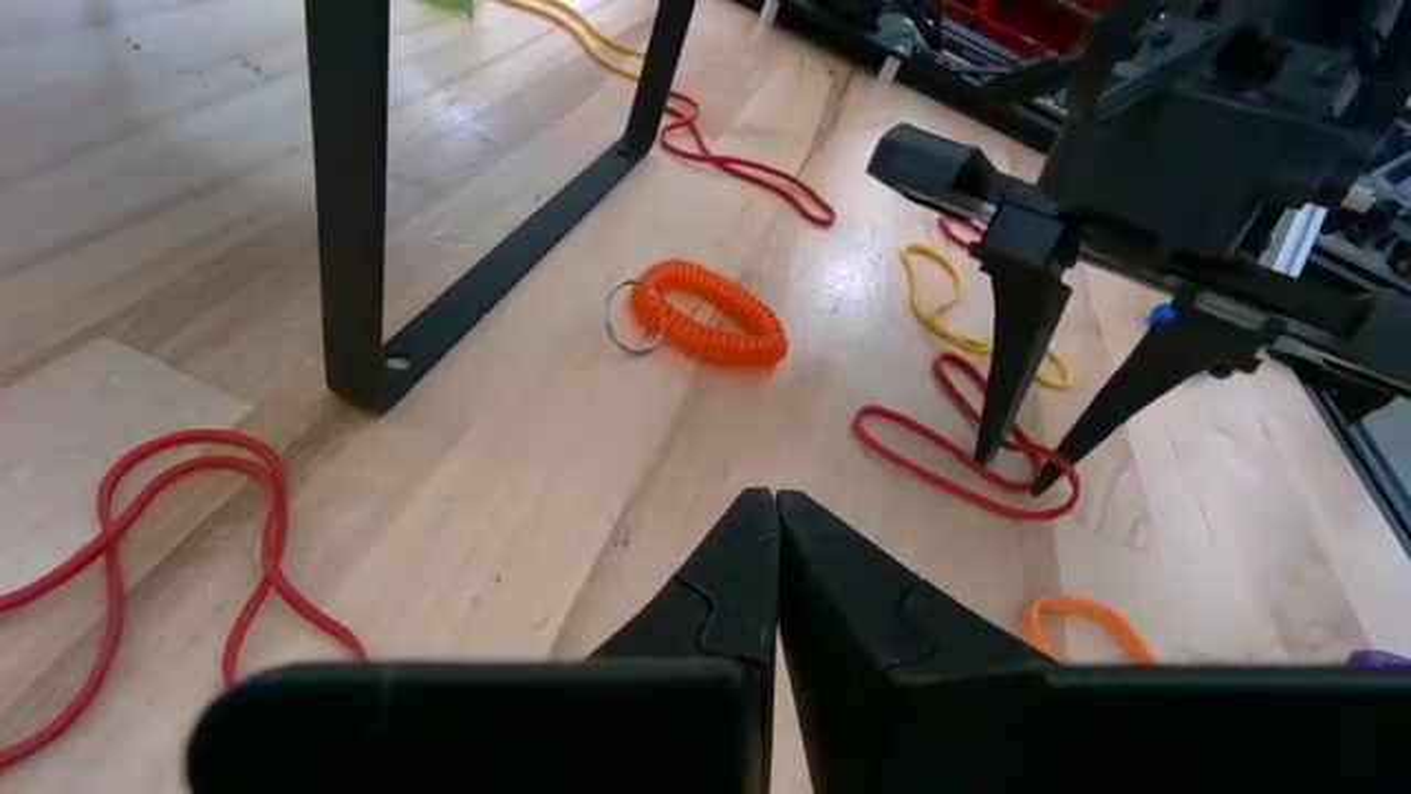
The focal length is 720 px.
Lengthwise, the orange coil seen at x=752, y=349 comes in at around 58 mm.
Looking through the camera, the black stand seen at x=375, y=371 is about 178 mm away.
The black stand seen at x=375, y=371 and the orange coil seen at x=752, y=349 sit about 124 mm from each other.
